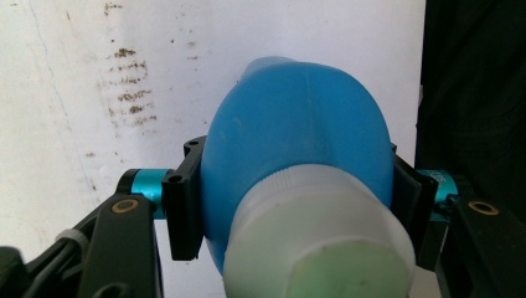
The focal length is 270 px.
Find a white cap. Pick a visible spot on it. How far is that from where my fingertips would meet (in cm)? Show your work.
Where the fingertips would meet: at (286, 166), depth ≈ 11.4 cm
White cap: at (320, 245), depth ≈ 4.9 cm
Ahead = object depth - fingertip depth = 4.9 - 11.4 = -6.5 cm
Right of the fingertips ≈ 0.1 cm
Down from the fingertips ≈ 1.0 cm
Total distance = √(ahead² + right² + down²) = √((-6.5)² + 0.1² + 1.0²) = 6.6 cm
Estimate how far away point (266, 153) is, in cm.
7.5
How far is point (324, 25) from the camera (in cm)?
21.2
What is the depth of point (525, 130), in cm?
23.9
